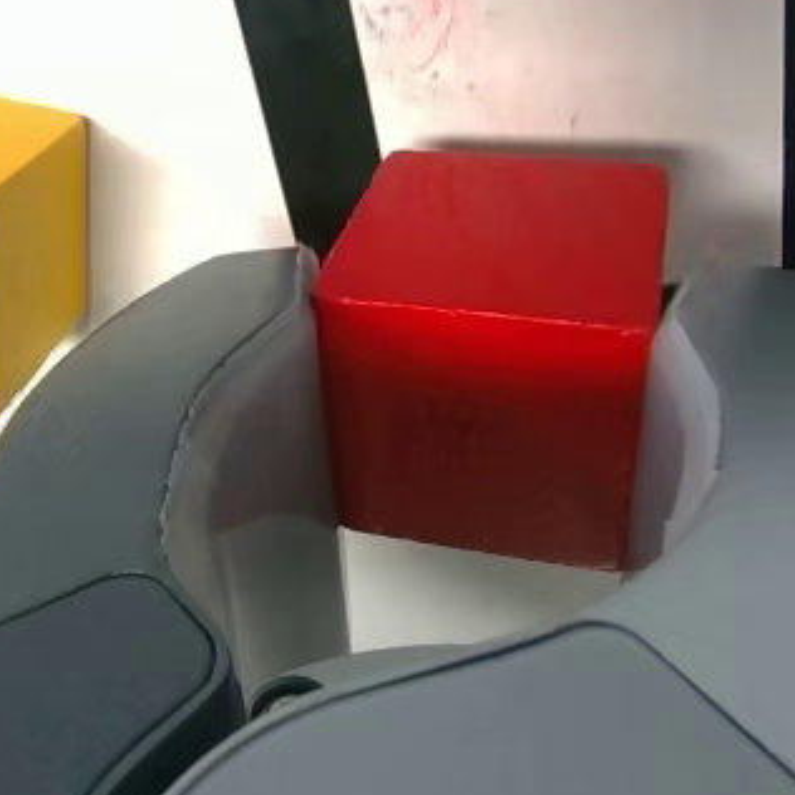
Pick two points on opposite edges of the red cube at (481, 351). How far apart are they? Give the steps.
Real size ≈ 5.4 cm
Edge pixels: (454, 546), (510, 152)
Apparent size = √((510 - 454)² + (546 - 152)²) = 398 px
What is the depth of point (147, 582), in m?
0.076
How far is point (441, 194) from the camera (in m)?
0.131
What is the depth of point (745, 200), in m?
0.154
